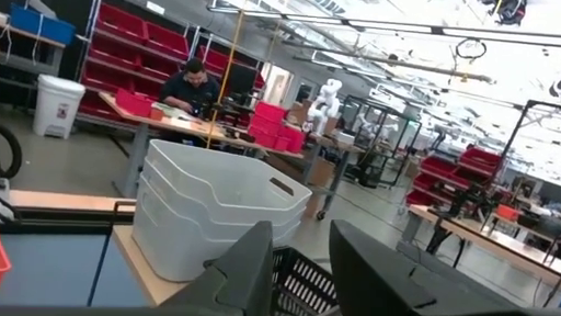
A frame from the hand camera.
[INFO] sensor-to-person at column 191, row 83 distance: 11 feet
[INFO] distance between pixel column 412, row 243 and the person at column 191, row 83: 8 feet
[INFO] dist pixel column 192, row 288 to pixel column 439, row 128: 17 feet
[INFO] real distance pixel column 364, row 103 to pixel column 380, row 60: 2 feet
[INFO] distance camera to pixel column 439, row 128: 16 feet
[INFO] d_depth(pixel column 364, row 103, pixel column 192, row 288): 16 feet
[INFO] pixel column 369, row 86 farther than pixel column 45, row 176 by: 8 feet
